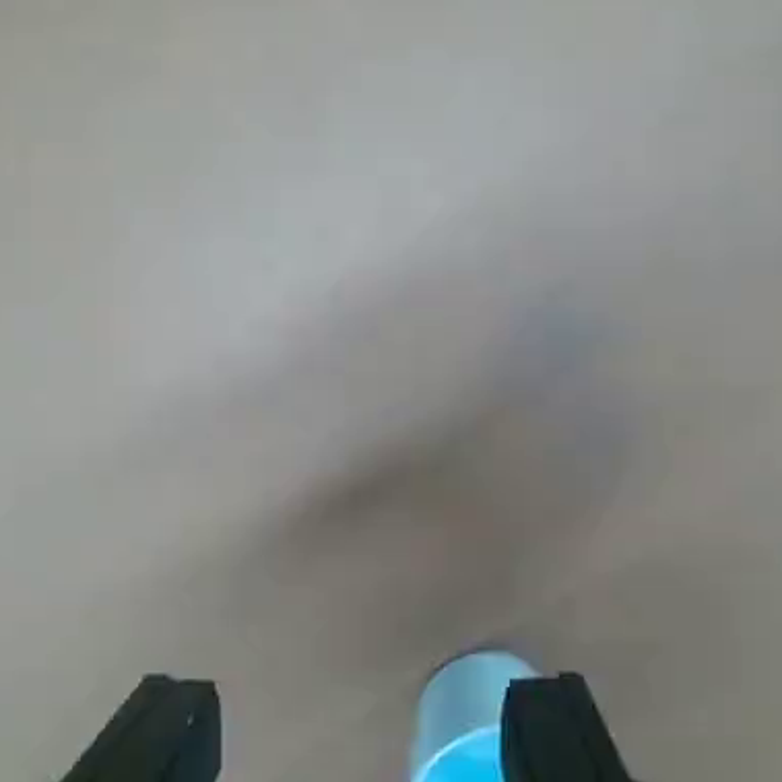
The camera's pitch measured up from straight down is 7 deg.
